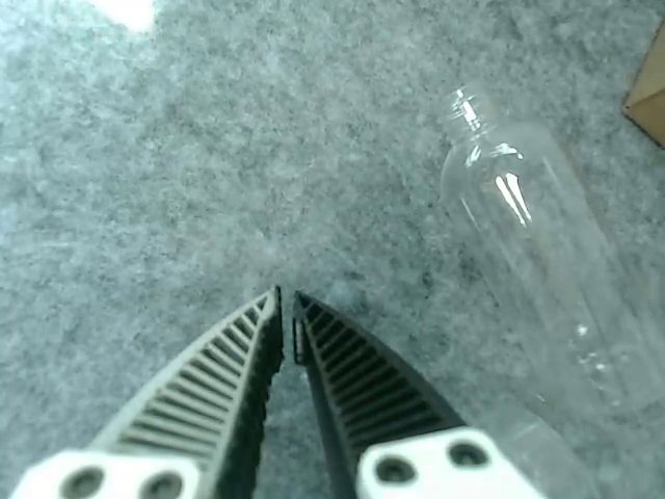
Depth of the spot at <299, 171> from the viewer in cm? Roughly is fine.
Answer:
15 cm.
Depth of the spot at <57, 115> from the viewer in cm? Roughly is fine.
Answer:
13 cm.
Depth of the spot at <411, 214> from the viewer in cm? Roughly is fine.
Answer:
16 cm.
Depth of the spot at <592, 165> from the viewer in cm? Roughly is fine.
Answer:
17 cm.
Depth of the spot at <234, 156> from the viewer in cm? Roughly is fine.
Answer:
15 cm.
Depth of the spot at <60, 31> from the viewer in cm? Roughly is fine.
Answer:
14 cm.
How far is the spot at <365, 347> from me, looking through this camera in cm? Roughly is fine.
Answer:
10 cm.
